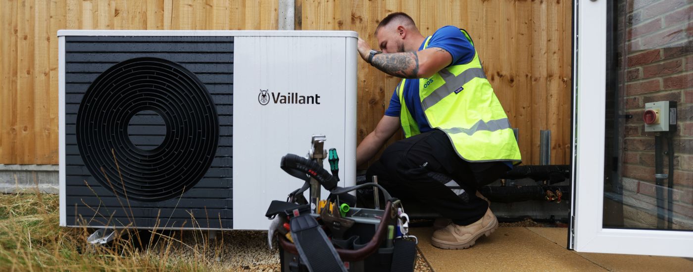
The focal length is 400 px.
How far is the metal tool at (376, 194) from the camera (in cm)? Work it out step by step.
Opposite edges: (374, 175), (377, 209)
Physical size across the view ~ 10.6 cm
Size in the image = sqrt((377 - 374)**2 + (209 - 175)**2) = 34 px
Distance = focal length * physical size / size in the image = 400 * 10.6 / 34 = 124.7 cm
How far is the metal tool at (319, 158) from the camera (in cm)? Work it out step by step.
Opposite edges: (317, 134), (317, 212)
Physical size across the view ~ 22.9 cm
Size in the image = 212 - 134 = 78 px
Distance = focal length * physical size / size in the image = 400 * 22.9 / 78 = 117.4 cm
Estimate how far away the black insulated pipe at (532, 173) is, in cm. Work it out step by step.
Opposite edges: (502, 177), (570, 176)
Physical size across the view ~ 36.3 cm
Size in the image = sqrt((570 - 502)**2 + (177 - 176)**2) = 68 px
Distance = focal length * physical size / size in the image = 400 * 36.3 / 68 = 213.5 cm
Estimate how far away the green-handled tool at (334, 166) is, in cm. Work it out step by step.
Opposite edges: (335, 148), (336, 180)
Physical size across the view ~ 9.4 cm
Size in the image = sqrt((336 - 335)**2 + (180 - 148)**2) = 32 px
Distance = focal length * physical size / size in the image = 400 * 9.4 / 32 = 117.5 cm
